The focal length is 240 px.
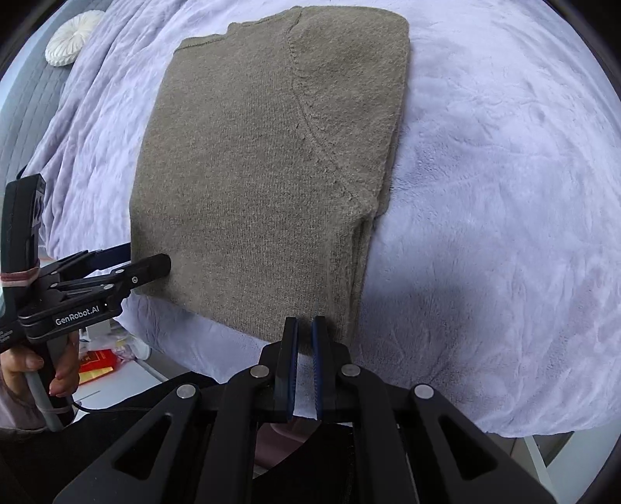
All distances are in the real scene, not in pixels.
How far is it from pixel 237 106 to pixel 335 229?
0.345 ft

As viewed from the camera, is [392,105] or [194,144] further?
[194,144]

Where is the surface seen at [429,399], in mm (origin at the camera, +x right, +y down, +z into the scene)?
(41, 44, 62)

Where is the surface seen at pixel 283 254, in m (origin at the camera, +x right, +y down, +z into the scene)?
(-0.012, -0.005, 0.137)

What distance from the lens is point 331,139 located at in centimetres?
11.3

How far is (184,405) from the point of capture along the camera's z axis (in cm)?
6.0

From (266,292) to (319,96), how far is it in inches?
4.75

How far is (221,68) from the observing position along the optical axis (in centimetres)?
14.0

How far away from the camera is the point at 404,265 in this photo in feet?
0.42

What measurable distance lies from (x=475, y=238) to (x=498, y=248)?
1.7cm

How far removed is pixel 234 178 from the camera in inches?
5.33

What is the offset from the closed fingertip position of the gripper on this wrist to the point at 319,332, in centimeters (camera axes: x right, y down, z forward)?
(0.6, -0.5, -2.2)

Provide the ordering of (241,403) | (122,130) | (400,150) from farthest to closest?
1. (122,130)
2. (400,150)
3. (241,403)

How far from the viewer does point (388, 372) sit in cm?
13.0

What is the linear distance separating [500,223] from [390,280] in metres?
0.08

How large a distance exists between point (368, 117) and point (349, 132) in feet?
0.05

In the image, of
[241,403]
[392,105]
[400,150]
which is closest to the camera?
[241,403]

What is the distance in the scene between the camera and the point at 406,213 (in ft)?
0.42

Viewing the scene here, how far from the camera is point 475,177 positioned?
0.11 m

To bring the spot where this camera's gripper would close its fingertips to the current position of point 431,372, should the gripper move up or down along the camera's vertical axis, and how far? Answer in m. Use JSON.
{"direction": "down", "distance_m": 0.028}

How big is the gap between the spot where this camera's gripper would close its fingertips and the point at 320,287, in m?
0.03

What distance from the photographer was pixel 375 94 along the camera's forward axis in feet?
0.34

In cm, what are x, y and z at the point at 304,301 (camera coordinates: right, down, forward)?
(0.0, 2.1, 13.7)

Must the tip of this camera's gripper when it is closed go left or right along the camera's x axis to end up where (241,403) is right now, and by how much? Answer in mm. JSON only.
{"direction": "left", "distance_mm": 20}

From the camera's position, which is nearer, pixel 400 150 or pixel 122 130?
pixel 400 150
